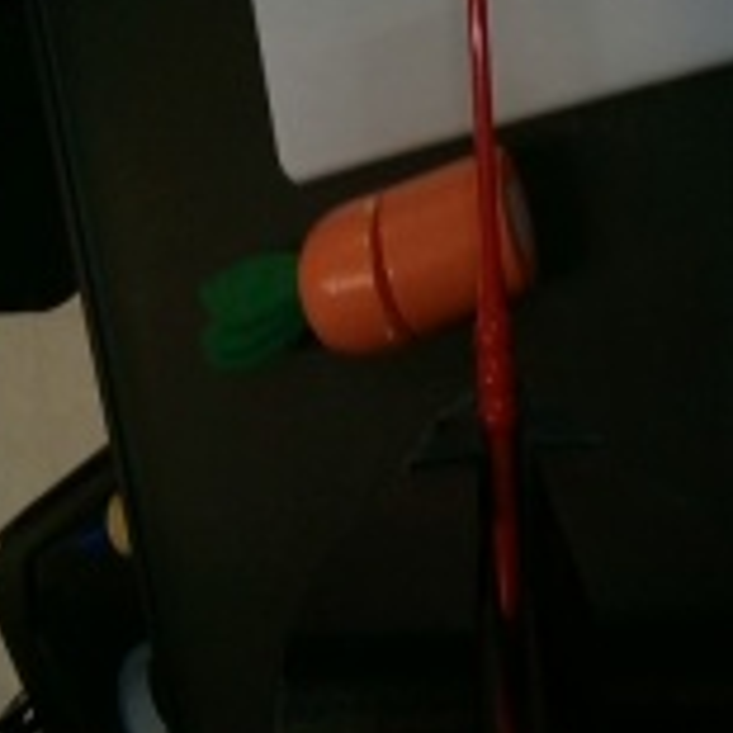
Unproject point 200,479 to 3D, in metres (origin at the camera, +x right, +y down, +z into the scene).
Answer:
(-0.069, 0.036, 0.324)

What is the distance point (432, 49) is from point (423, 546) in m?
0.174

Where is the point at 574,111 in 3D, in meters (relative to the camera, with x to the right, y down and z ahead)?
(0.064, -0.058, 0.219)

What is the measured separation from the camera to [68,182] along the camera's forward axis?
32.7cm

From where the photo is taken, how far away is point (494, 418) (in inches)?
4.68

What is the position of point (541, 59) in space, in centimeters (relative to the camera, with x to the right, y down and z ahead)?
(5.3, -7.0, 21.9)

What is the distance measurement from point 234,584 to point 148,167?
134 millimetres

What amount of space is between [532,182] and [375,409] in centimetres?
8.6

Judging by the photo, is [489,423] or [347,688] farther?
[489,423]

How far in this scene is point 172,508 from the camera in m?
0.336

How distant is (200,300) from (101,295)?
54 mm

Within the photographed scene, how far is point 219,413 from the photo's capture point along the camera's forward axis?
31.3 cm

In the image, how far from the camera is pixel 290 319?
0.860 feet

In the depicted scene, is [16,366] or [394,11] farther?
[16,366]

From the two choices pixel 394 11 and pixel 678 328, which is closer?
pixel 678 328

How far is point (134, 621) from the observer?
24.26 inches

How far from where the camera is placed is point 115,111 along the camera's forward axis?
1.020ft

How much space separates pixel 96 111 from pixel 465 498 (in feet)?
0.868

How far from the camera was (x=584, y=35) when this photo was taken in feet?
0.695

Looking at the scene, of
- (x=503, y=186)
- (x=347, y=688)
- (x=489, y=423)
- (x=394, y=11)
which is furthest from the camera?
(x=394, y=11)

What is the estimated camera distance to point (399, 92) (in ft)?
0.802

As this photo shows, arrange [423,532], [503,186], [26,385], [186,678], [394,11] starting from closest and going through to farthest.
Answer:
[423,532] → [503,186] → [394,11] → [186,678] → [26,385]

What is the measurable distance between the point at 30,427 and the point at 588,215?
1.474 meters
